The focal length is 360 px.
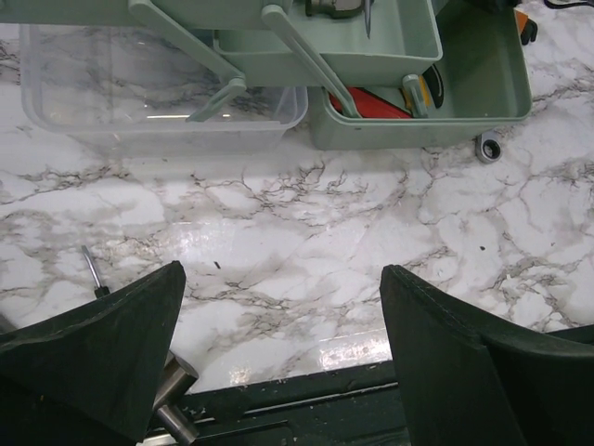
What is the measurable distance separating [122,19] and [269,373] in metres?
0.32

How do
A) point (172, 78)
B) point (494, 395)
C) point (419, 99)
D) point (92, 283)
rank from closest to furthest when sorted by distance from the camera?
point (494, 395)
point (419, 99)
point (92, 283)
point (172, 78)

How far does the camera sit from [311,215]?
0.41m

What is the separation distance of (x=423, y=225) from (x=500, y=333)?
1.220 ft

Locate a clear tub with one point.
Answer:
(162, 121)

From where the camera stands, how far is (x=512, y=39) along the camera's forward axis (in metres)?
0.37

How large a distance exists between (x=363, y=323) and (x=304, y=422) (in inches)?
4.64

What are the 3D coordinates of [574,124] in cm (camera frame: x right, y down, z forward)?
(38.8, -14.4, 50.5)

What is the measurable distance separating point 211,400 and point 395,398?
7.75 inches

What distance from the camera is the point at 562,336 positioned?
1.472ft

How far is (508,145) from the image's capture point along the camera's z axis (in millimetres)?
477

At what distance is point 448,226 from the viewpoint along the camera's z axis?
439 millimetres

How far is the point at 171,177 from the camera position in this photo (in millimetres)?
382

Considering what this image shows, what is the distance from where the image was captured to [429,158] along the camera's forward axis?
44.9 centimetres

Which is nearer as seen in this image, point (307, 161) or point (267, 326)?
point (267, 326)

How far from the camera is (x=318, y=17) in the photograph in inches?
11.87

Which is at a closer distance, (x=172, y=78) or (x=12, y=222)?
(x=12, y=222)

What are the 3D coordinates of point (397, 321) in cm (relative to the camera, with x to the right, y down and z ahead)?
(3.4, 3.2, 12.5)
